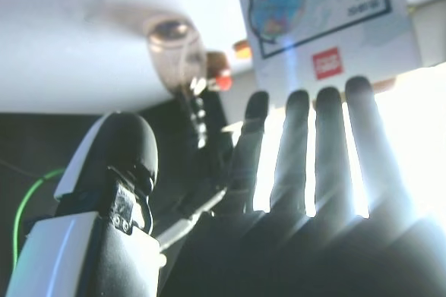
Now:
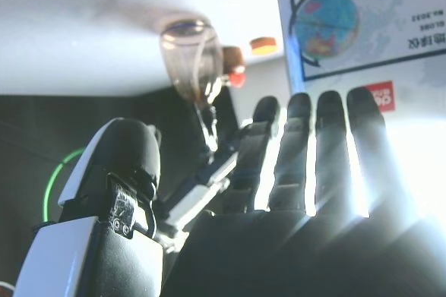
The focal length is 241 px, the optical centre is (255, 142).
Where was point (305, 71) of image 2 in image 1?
[265, 49]
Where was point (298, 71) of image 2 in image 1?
[258, 51]
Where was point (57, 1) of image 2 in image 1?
[53, 4]
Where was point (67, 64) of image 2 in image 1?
[67, 73]
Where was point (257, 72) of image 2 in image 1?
[245, 79]
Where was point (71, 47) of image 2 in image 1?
[69, 53]
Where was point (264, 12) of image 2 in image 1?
[237, 13]
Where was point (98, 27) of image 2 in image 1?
[90, 31]
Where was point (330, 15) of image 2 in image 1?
out of view
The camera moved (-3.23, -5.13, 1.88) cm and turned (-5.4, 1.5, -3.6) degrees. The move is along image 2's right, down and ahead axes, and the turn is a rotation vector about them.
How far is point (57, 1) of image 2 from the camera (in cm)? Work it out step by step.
Match in image 1: (53, 4)
Lens distortion: too large to triangulate
Estimated depth ~ 17.4 cm
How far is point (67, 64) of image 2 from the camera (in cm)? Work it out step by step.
Match in image 1: (67, 73)
Lens distortion: too large to triangulate
Estimated depth ~ 32.5 cm
